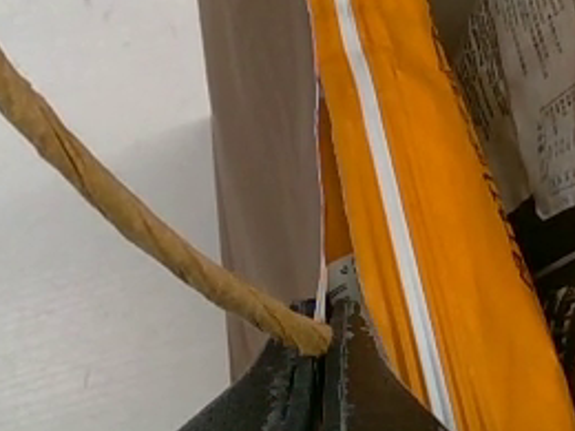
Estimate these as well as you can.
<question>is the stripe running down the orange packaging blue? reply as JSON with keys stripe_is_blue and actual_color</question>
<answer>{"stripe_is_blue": false, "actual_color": "white"}</answer>
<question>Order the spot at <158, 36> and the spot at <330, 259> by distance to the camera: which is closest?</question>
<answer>Comparing the spot at <158, 36> and the spot at <330, 259>, the smaller distance from the camera belongs to the spot at <330, 259>.</answer>
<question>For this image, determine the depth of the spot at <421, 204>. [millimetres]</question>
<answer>The spot at <421, 204> appears at a camera distance of 151 millimeters.</answer>
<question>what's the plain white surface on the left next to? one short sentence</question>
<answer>The white surface is next to the greyish-brown strip.</answer>
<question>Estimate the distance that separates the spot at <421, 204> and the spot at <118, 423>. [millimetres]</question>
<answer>The distance from the spot at <421, 204> to the spot at <118, 423> is 258 millimeters.</answer>
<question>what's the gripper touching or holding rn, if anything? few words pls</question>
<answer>a twisted tan paper handle</answer>
